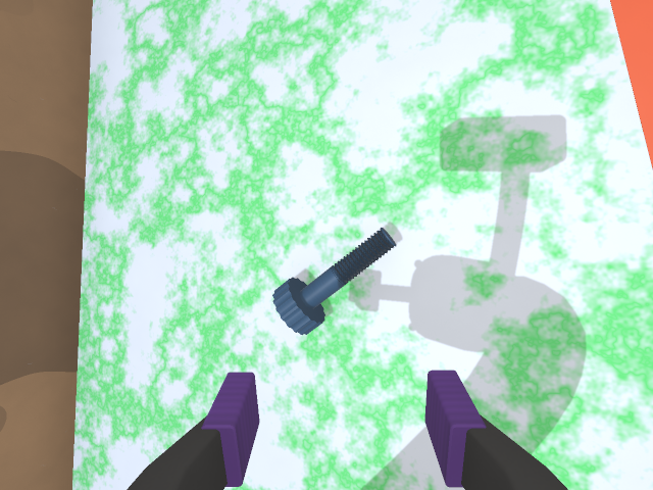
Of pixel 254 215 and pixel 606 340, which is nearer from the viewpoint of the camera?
pixel 606 340

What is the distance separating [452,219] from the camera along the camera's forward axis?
21.7cm

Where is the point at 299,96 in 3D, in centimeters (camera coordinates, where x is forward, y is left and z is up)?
(25.8, 2.1, 11.6)

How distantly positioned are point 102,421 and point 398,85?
39.9cm

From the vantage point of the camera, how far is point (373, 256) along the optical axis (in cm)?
21.2

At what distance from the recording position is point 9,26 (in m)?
0.279

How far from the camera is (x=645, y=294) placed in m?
0.182

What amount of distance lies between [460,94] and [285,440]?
0.913ft

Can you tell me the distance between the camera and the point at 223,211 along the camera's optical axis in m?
0.280

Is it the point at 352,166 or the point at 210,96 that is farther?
the point at 210,96

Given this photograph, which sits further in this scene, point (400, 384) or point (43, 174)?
point (43, 174)

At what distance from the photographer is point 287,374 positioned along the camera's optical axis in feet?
0.837

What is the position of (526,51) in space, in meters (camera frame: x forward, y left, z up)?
(0.205, -0.124, 0.120)

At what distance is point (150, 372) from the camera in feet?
0.992

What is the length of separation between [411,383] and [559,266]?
117 mm

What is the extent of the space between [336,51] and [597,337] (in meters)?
0.254

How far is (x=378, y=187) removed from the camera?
0.771ft
